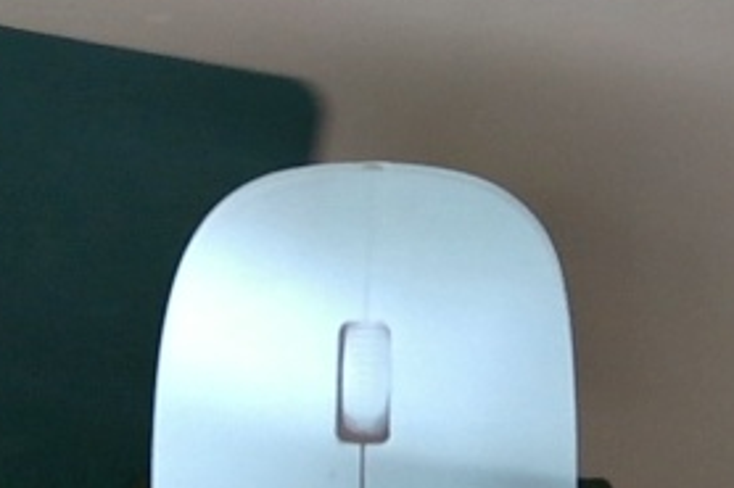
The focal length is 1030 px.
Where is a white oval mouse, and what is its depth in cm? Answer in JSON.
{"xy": [363, 457], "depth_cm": 13.8}
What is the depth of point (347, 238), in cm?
14.2
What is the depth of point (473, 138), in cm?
32.5
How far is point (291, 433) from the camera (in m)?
0.139
